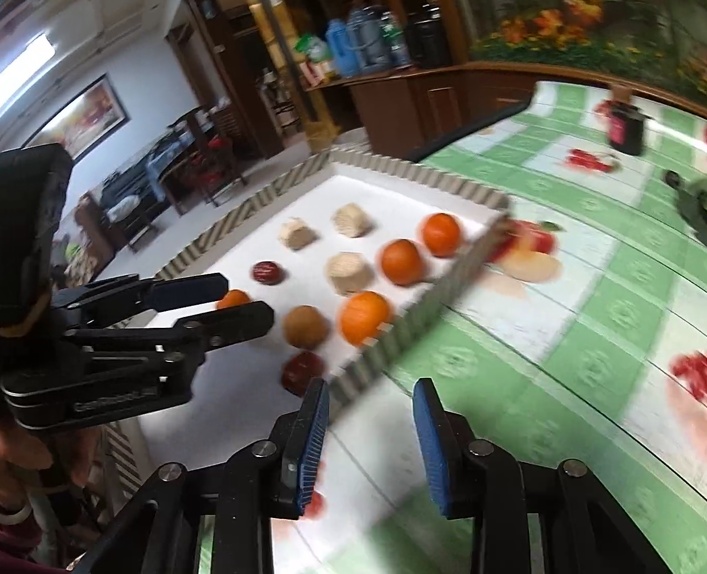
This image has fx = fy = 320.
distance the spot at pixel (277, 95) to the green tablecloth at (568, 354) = 15.0 feet
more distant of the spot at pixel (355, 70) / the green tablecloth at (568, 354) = the spot at pixel (355, 70)
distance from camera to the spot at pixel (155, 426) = 0.6 feet
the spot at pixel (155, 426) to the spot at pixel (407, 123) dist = 4.9 feet
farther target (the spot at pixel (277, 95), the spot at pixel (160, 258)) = the spot at pixel (277, 95)
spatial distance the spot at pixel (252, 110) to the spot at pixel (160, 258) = 6.3 feet
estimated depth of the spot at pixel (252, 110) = 10.0 feet
